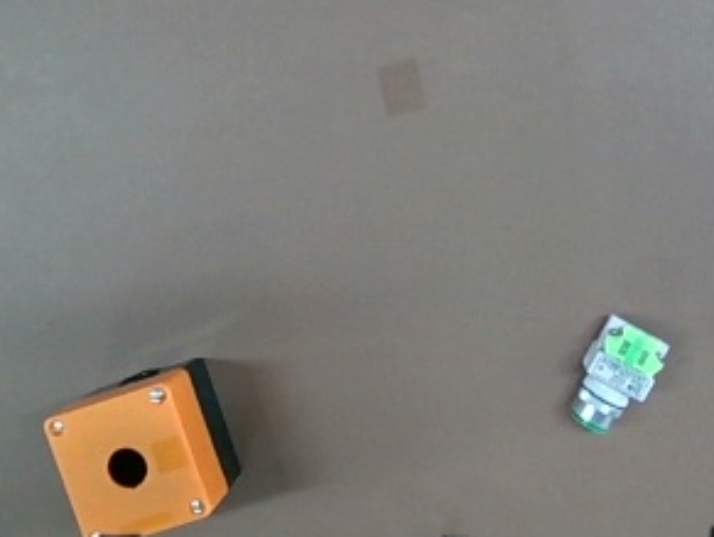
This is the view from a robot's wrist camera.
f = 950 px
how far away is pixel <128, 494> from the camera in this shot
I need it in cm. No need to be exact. About 54 centimetres from the camera.
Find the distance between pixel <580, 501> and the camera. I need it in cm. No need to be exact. Roughly 57 centimetres.
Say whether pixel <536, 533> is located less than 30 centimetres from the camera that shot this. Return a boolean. false
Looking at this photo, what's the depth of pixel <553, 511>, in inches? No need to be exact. 23 inches, roughly.
